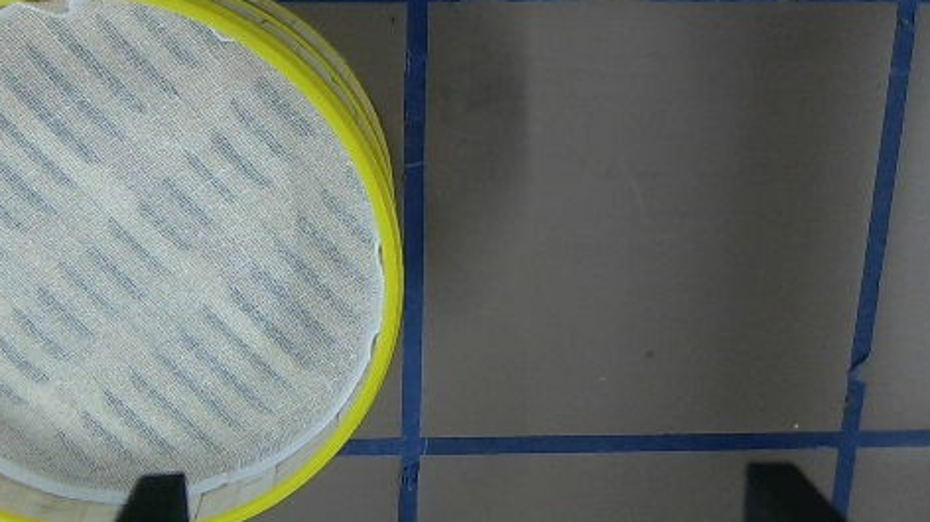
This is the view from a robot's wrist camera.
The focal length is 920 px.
How far away along the pointing direction is the steamer at column 101, row 335 from the gripper fingertips? Give it in mm. No need to be exact. Digits only.
=> 210
Is my end effector aligned on the steamer at column 101, row 335 inside 50mm?
=> Nope
